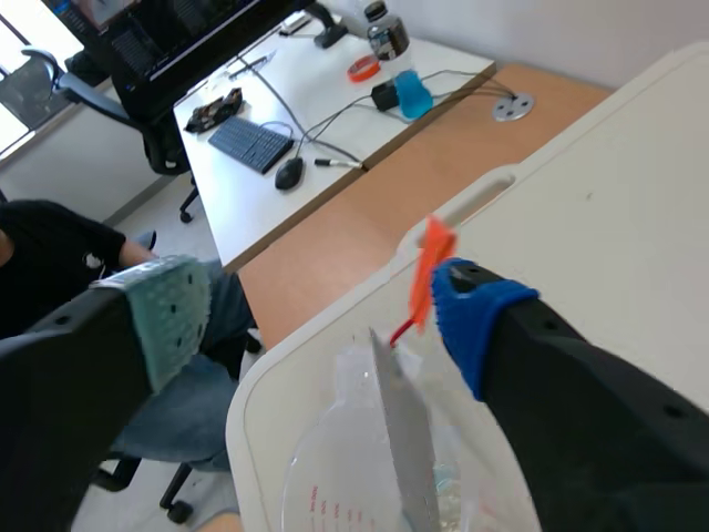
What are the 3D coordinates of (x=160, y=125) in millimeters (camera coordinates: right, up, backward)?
(-1062, 730, -2277)

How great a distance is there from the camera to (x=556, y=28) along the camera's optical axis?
2.356ft

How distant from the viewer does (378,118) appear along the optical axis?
0.959m

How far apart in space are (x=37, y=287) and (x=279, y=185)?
0.501 metres

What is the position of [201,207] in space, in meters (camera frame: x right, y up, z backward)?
(-0.995, 0.348, -2.697)

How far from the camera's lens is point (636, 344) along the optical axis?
253 millimetres

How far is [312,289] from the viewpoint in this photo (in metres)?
0.745

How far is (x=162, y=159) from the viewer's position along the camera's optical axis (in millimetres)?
2426

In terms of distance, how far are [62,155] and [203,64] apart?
2.337 m

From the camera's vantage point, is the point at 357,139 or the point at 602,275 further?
the point at 357,139

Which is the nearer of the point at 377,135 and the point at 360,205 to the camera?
the point at 360,205

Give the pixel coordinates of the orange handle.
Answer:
(425, 267)

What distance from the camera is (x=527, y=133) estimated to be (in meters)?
0.730

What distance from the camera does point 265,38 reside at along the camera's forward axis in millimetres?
1748

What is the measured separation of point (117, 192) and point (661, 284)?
3.500m

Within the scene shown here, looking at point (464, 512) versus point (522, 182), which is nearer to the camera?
point (464, 512)

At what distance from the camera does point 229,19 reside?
111.2 cm

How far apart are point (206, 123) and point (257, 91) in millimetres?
196
